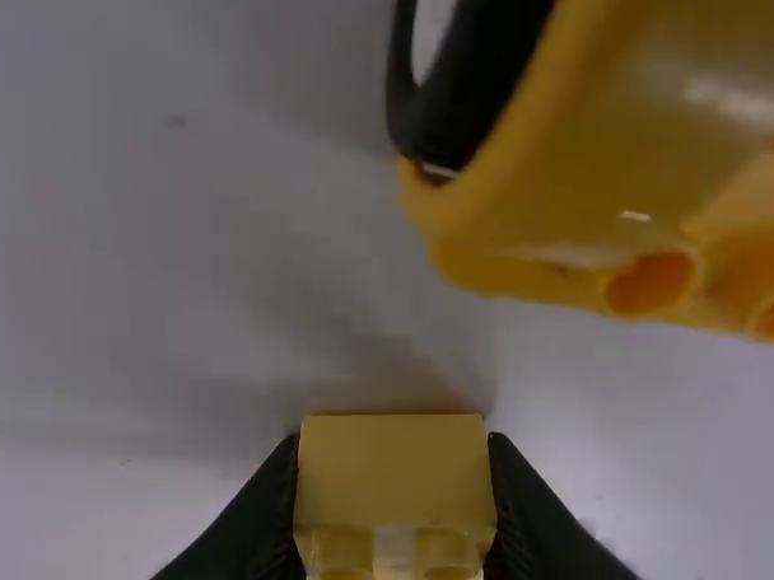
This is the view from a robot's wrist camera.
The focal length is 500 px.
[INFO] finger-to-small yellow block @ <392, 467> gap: 0.6 inches
